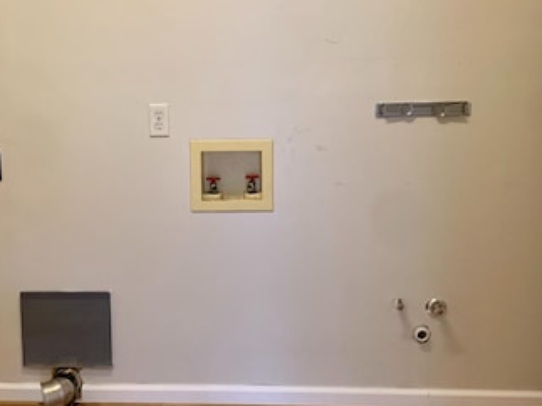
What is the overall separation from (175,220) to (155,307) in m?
0.34

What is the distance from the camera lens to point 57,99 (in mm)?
2243

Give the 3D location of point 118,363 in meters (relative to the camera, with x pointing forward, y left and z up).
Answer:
(2.43, 0.59, -0.61)

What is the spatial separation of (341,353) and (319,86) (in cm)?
99

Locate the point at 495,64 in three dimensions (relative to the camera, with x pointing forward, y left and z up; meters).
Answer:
(2.24, -0.77, 0.48)

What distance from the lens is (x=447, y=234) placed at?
2.35 meters

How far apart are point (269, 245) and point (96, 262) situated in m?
0.65

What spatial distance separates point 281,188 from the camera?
2320 millimetres

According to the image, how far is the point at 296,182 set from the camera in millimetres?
2317

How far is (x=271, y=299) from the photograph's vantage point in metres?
2.39

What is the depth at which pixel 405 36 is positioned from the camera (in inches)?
87.6

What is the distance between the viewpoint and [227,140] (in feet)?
7.48

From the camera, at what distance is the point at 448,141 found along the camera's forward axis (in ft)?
7.52

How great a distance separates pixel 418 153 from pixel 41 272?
146cm

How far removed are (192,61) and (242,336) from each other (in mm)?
1036

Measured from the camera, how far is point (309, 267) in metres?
2.37

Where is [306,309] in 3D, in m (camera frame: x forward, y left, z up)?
(2.40, -0.12, -0.39)

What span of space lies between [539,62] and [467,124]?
0.32m
